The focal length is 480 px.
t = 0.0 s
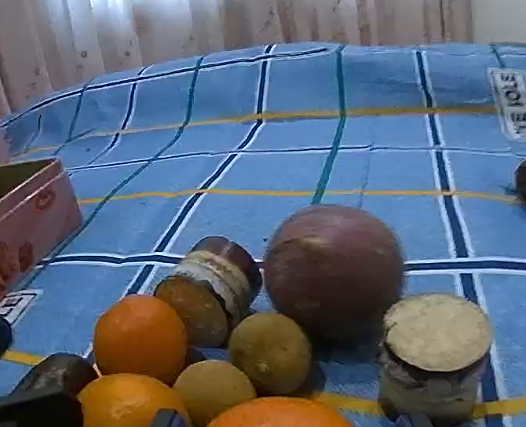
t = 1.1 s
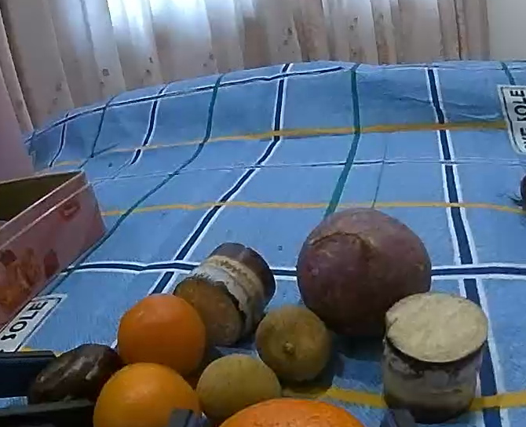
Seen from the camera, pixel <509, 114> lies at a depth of 15 inches.
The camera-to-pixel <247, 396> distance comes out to 5 inches.
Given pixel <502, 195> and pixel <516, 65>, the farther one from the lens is pixel <516, 65>.
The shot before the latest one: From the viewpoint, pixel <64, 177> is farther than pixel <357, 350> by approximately 5 inches.
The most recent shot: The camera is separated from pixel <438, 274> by 8 inches.
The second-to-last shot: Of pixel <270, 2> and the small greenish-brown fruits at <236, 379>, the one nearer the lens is the small greenish-brown fruits at <236, 379>.
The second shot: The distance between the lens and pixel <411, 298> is 6 inches.
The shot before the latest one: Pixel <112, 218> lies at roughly 12 inches from the camera.
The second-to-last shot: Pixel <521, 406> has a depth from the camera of 5 inches.
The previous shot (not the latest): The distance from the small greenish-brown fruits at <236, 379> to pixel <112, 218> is 8 inches.
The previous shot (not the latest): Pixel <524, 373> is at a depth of 5 inches.
